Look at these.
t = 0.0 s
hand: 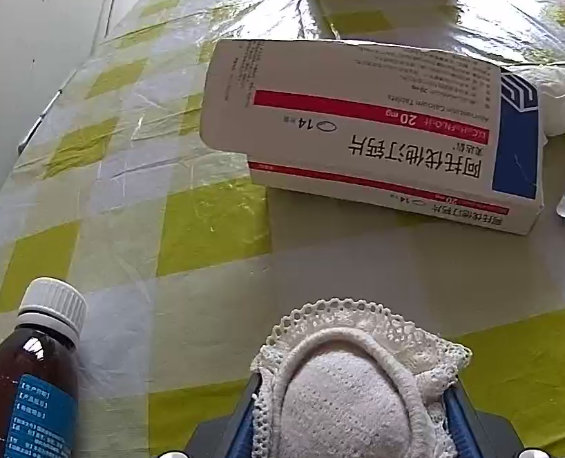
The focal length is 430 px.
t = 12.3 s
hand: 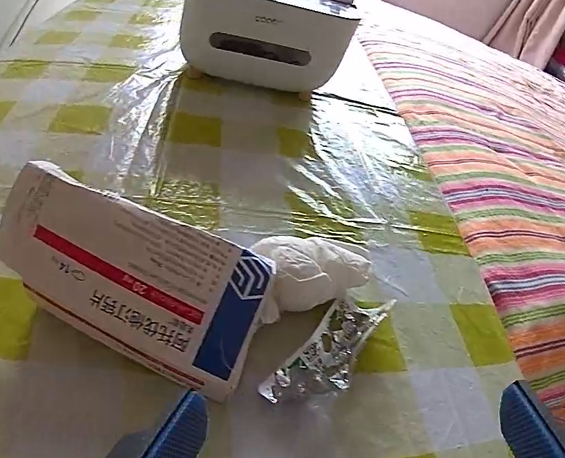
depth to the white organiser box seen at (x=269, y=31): 42 cm
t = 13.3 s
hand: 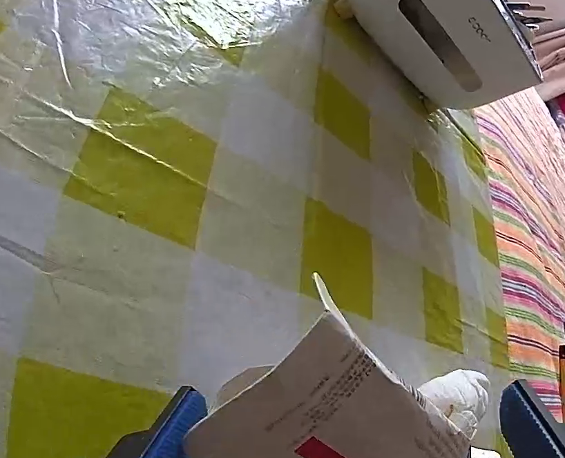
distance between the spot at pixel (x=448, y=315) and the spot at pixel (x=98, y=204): 25 cm
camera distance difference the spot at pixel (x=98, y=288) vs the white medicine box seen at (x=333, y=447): 2 cm
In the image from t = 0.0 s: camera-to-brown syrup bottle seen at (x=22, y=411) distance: 12 cm
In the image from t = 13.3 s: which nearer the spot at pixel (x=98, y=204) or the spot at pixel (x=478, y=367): the spot at pixel (x=98, y=204)
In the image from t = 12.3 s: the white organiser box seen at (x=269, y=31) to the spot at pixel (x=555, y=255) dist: 39 cm
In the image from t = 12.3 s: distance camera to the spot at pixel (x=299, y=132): 43 cm
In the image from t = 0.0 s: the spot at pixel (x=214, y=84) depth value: 19 cm
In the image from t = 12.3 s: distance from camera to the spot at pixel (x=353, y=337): 24 cm
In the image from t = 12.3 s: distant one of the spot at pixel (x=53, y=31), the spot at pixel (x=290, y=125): the spot at pixel (x=53, y=31)
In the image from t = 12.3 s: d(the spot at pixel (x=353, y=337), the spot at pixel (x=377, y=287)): 6 cm
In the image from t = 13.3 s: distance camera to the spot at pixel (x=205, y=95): 20 cm
